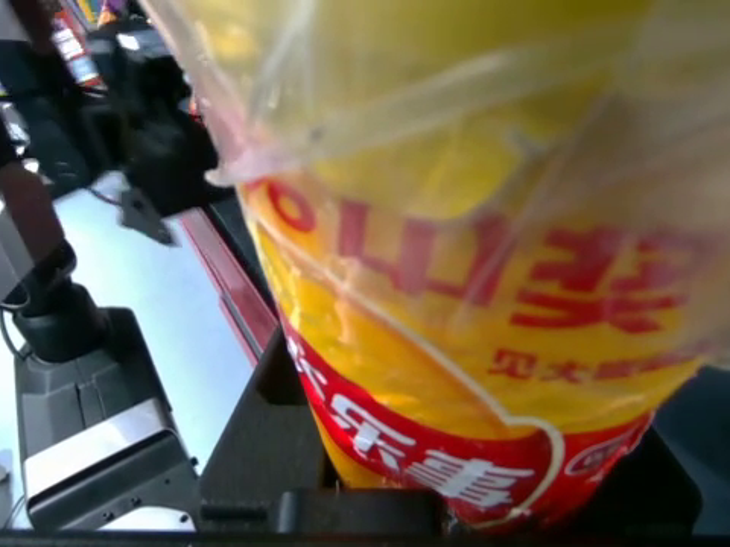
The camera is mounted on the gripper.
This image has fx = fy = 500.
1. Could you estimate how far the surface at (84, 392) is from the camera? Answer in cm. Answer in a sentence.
Looking through the camera, the surface at (84, 392) is about 57.5 cm away.
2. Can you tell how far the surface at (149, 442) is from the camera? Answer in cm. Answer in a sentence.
The range from the camera to the surface at (149, 442) is 51.3 cm.
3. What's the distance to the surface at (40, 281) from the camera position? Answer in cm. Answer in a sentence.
From where the picture was taken, the surface at (40, 281) is about 54.6 cm away.
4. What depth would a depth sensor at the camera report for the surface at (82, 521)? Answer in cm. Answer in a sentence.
As far as I can tell, the surface at (82, 521) is 47.2 cm from the camera.
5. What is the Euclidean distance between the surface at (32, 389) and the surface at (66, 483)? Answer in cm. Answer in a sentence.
The estimated distance from the surface at (66, 483) to the surface at (32, 389) is 16.3 cm.
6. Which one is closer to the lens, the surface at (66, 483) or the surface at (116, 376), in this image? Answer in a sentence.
Measured from the camera, the closer of the surface at (66, 483) and the surface at (116, 376) is the surface at (66, 483).
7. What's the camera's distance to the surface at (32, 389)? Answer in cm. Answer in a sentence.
The surface at (32, 389) appears at a camera distance of 59.0 cm.
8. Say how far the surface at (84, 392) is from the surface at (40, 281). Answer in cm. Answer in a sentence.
A string stretched from the surface at (84, 392) to the surface at (40, 281) would measure 13.6 cm.
